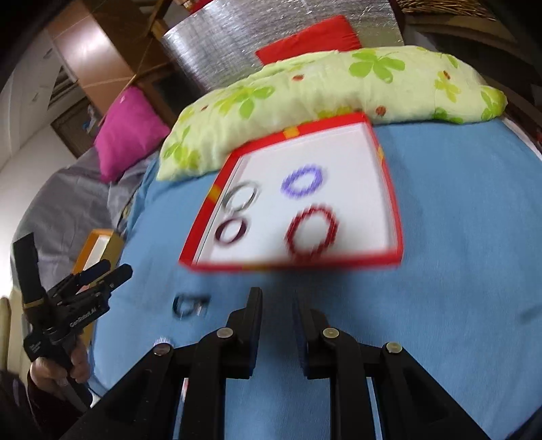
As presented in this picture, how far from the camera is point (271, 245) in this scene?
24.0cm

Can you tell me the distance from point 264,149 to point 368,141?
198 millimetres

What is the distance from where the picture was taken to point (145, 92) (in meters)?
0.612

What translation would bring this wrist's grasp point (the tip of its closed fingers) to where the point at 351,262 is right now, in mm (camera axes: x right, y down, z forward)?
(64, -17, 38)

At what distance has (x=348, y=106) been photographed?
26.7cm

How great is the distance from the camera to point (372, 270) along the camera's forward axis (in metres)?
0.173

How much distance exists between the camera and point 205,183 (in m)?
0.438

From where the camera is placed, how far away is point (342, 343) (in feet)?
0.234

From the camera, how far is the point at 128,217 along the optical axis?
0.558 metres

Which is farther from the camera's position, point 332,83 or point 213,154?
point 213,154

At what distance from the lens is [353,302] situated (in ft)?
0.543

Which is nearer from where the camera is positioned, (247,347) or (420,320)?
(247,347)

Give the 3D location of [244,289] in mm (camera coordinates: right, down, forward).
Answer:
(-33, 57, 225)

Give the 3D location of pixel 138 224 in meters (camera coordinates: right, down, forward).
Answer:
(-0.403, -0.043, 0.523)

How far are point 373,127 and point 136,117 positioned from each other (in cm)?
83.5

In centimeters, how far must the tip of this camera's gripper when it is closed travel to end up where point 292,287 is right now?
7.5

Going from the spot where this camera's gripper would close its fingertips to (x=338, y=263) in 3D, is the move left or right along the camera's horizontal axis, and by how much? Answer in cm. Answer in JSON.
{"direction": "right", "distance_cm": 5.4}

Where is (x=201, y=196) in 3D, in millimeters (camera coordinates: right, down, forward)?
(-154, -90, 412)

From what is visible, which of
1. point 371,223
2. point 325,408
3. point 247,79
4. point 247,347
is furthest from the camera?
point 247,79

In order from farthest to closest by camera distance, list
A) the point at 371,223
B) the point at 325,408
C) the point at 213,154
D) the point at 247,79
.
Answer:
1. the point at 247,79
2. the point at 213,154
3. the point at 371,223
4. the point at 325,408

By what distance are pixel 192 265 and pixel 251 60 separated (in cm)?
92.4

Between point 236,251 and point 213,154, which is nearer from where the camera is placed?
point 236,251

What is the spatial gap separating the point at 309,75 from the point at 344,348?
1.193ft

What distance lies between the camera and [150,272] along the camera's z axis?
0.340m

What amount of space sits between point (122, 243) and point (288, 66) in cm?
74.7

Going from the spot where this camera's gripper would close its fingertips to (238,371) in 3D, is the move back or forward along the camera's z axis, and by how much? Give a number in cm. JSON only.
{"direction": "back", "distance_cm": 6.2}

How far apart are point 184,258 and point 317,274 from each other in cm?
18.2
